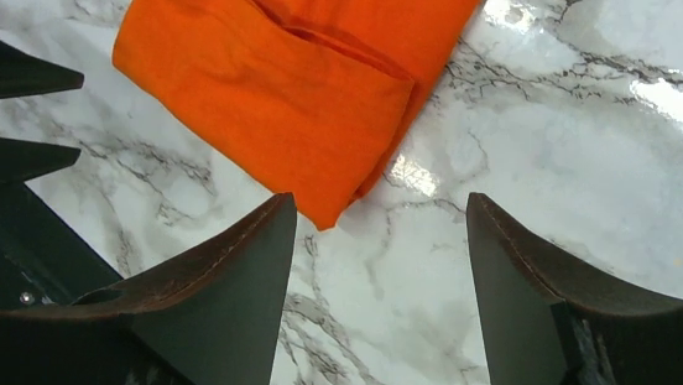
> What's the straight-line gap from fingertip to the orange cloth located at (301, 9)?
Around 170 mm.
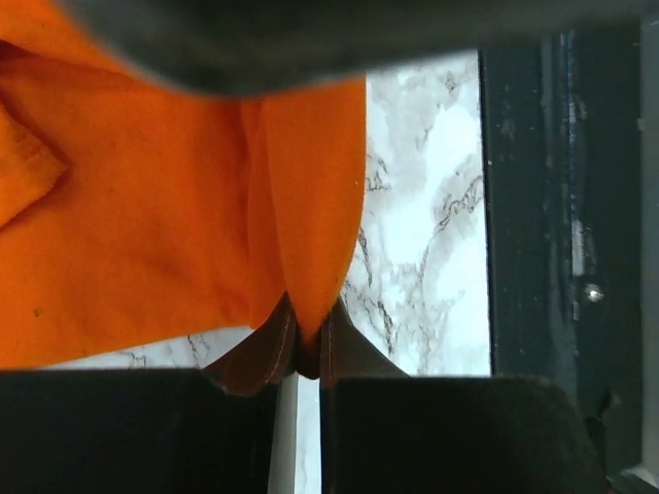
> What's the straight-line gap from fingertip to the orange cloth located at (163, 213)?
Around 80 mm.
